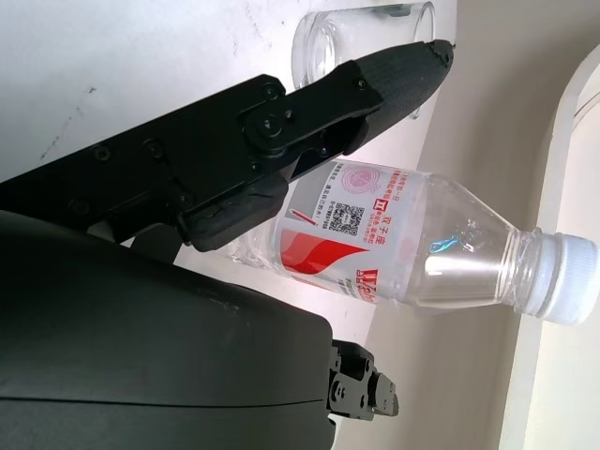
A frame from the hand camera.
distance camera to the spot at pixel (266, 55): 0.228 m
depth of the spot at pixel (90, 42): 0.133 m
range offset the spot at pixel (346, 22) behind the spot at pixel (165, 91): 0.072 m
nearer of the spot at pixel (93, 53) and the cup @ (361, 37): the spot at pixel (93, 53)
